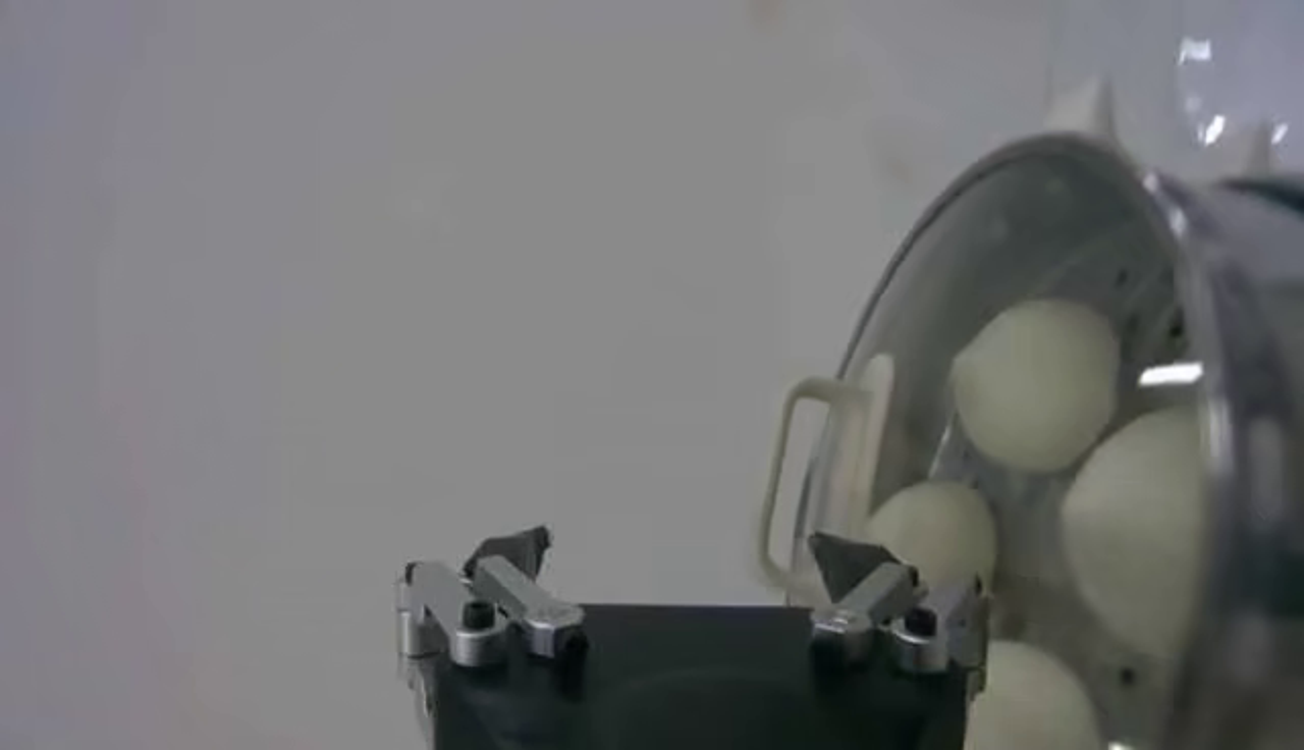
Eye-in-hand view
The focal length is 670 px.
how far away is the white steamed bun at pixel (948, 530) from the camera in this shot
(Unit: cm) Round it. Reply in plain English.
From where the picture was taken, the white steamed bun at pixel (948, 530) is about 33 cm away.

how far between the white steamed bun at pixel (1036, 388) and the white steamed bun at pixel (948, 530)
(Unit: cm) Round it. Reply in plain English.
Taking depth into account, the white steamed bun at pixel (1036, 388) and the white steamed bun at pixel (948, 530) are 8 cm apart.

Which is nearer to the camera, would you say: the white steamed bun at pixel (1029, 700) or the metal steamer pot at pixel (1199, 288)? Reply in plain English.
Of the white steamed bun at pixel (1029, 700) and the metal steamer pot at pixel (1199, 288), nearest the camera position is the metal steamer pot.

